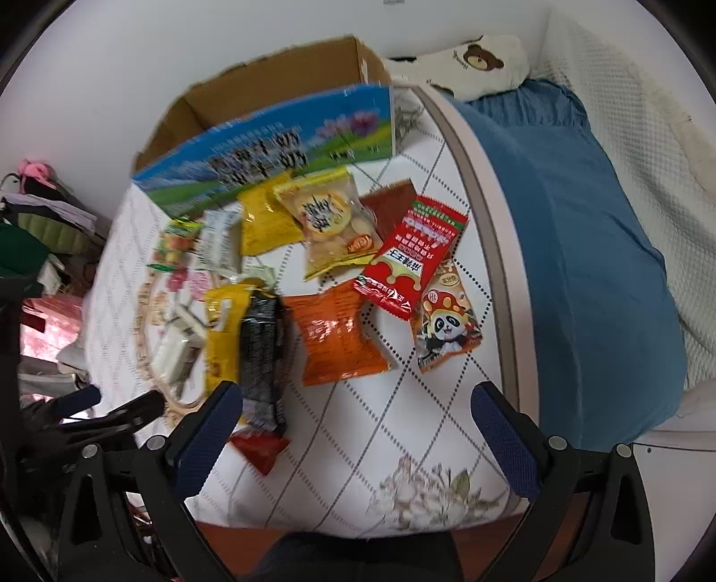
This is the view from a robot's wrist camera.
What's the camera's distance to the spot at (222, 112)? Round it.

About 14 in

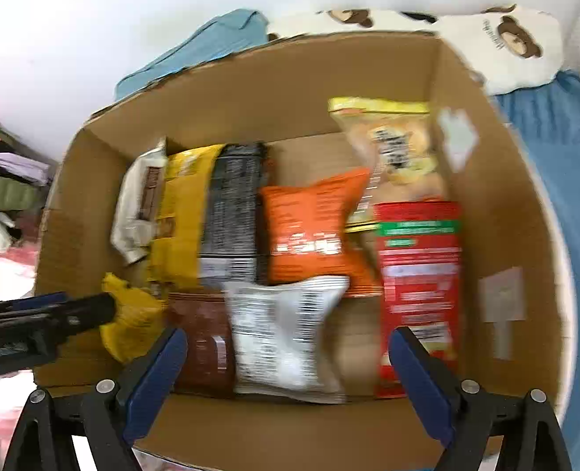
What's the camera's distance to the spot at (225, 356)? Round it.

About 7 in

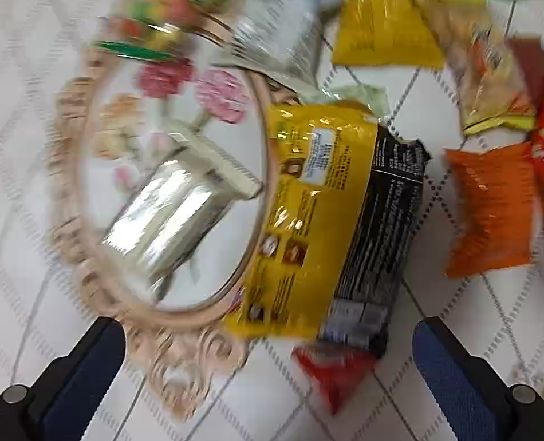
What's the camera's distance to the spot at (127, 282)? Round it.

About 8 in

